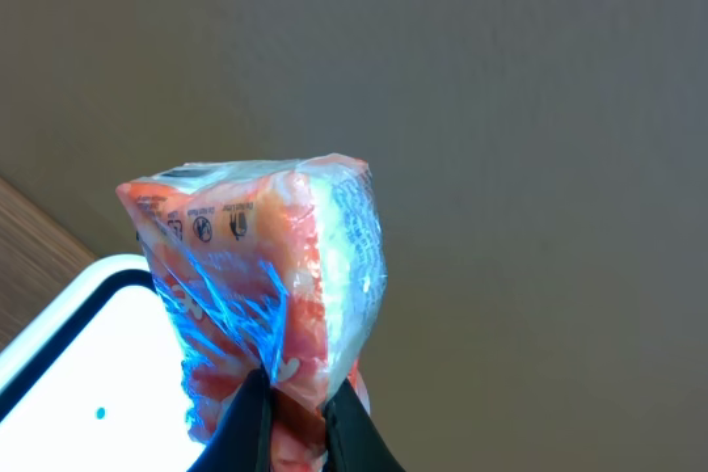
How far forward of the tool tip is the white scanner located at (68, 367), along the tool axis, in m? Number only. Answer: 0.038
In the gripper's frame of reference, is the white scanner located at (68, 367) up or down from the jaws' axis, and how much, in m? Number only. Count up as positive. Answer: -0.028
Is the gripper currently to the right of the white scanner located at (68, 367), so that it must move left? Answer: Yes.
